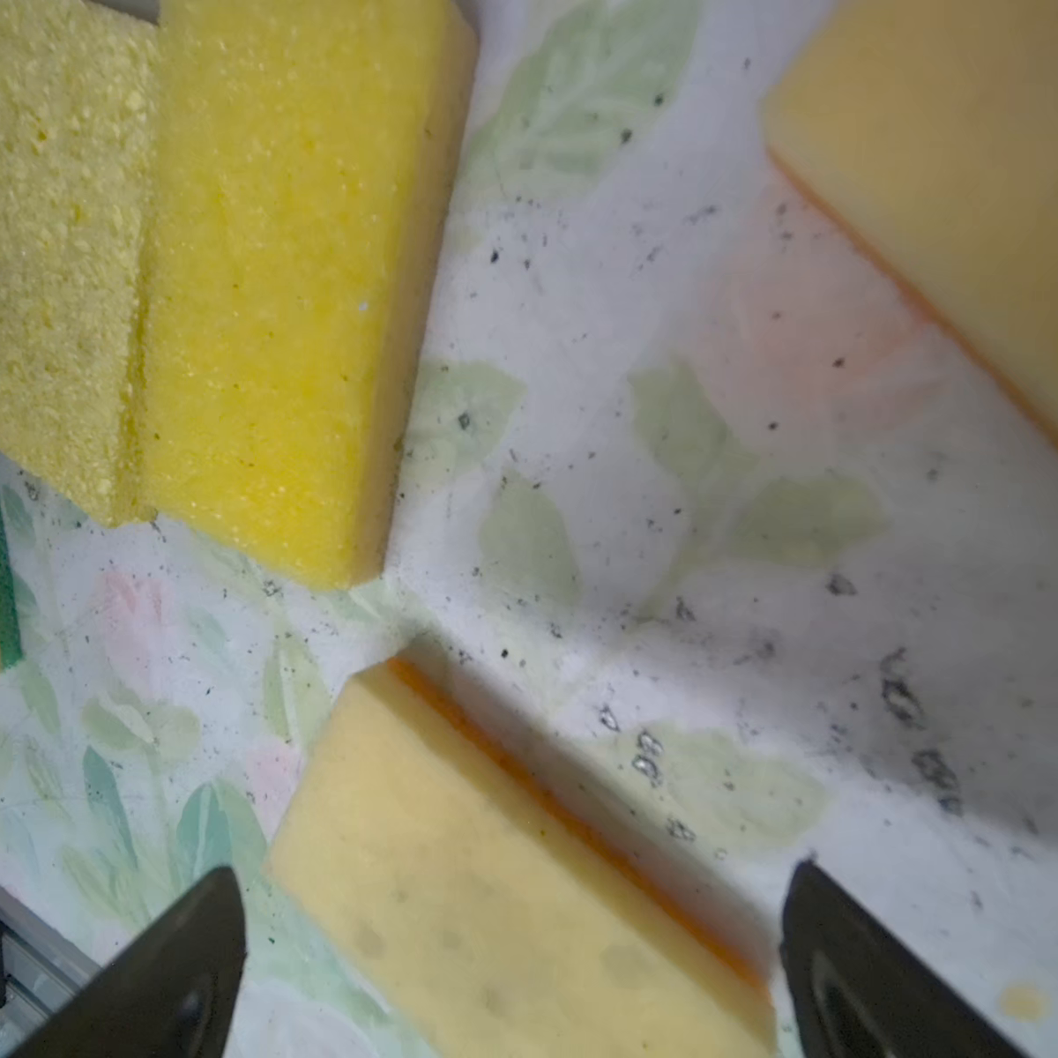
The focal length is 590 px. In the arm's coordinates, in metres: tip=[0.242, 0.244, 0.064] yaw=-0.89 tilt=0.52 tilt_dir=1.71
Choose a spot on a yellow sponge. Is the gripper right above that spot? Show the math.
Yellow sponge: pixel (313, 100)
Going straight down, the gripper lands at: (602, 745)
Gap right in the picture ≈ -0.057 m
Gap up in the picture ≈ 0.128 m
Picture right, in the arm's axes = (cos(yaw), sin(yaw)) = (cos(-0.89), sin(-0.89)) = (0.629, -0.777)
Picture up, in the arm's axes = (-sin(yaw), cos(yaw)) = (0.777, 0.629)
Move = gap right × picture right + gap up × picture up = -0.057 × (0.629, -0.777) + 0.128 × (0.777, 0.629) = (0.064, 0.125) m
Goal = tip + move = (0.242, 0.244) + (0.064, 0.125) = (0.306, 0.369) m
Distance to move = √(0.064² + 0.125²) = 0.140 m
Lined up (within 0.02 m)? 0.140 ≥ 0.02, so no
